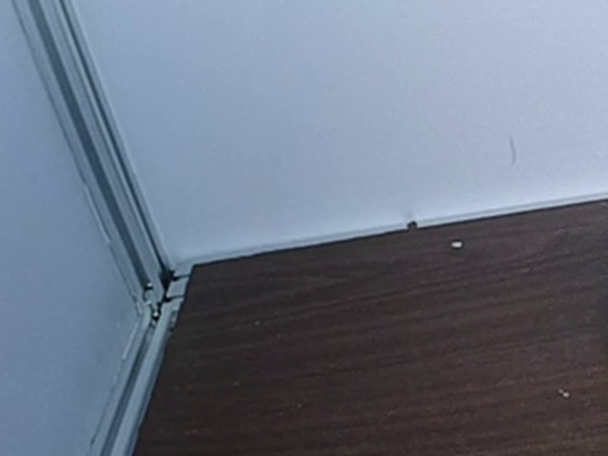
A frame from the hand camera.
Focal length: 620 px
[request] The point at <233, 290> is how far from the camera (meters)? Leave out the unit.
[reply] 0.444
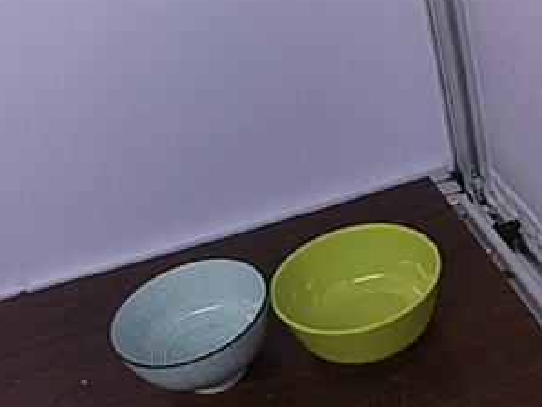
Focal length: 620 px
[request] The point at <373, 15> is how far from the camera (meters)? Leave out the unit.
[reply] 0.545
